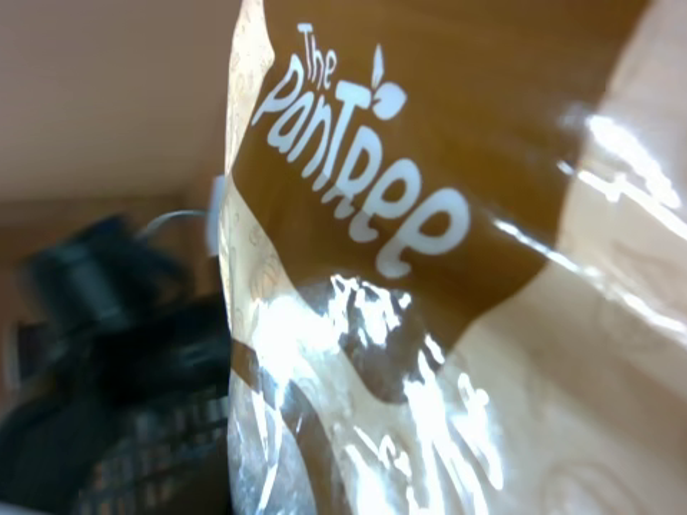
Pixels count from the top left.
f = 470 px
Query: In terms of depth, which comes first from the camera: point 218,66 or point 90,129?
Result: From the camera's viewpoint, the closer of point 218,66 and point 90,129 is point 218,66.
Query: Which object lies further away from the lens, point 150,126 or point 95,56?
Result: Of point 150,126 and point 95,56, the one with the larger depth is point 150,126.
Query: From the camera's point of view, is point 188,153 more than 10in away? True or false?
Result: true
